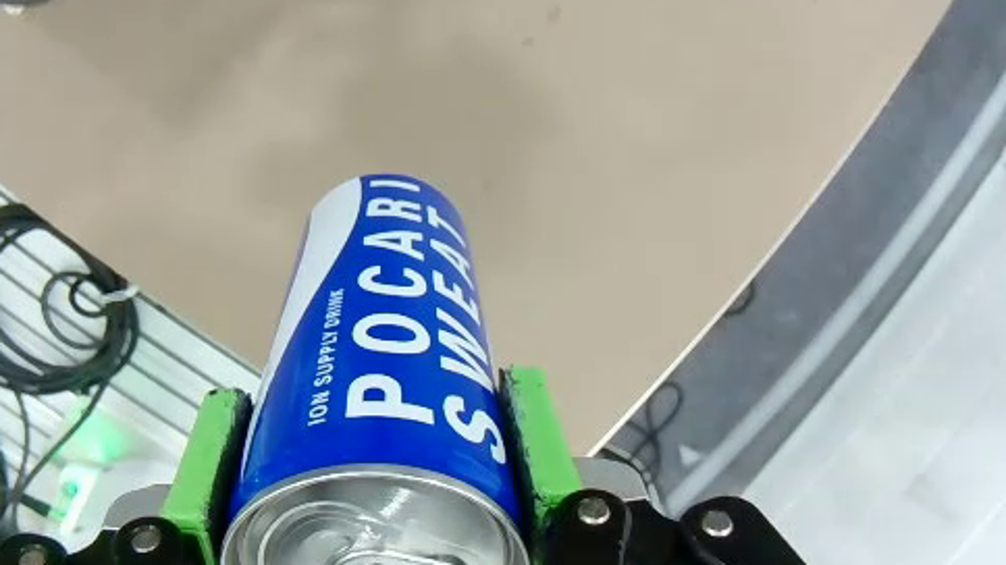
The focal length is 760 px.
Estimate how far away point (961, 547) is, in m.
0.990
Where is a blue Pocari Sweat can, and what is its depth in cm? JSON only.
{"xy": [375, 545], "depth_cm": 10.9}
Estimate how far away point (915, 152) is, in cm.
142.6
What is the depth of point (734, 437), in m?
1.573
